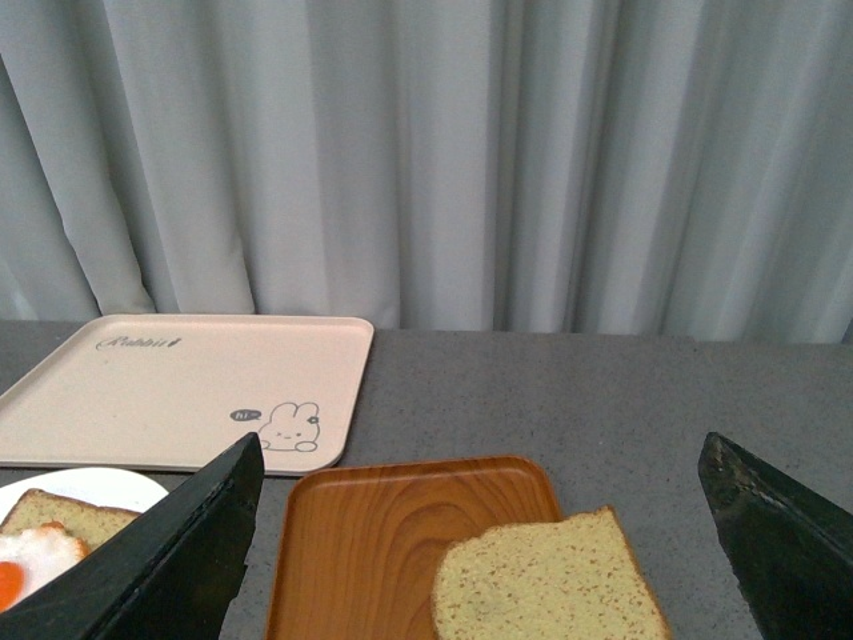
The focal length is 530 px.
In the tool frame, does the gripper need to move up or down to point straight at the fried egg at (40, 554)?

The gripper should go down.

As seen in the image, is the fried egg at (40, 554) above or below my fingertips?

In the image, the fried egg at (40, 554) is below the fingertips.

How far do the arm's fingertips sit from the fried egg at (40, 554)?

That's about 403 millimeters.

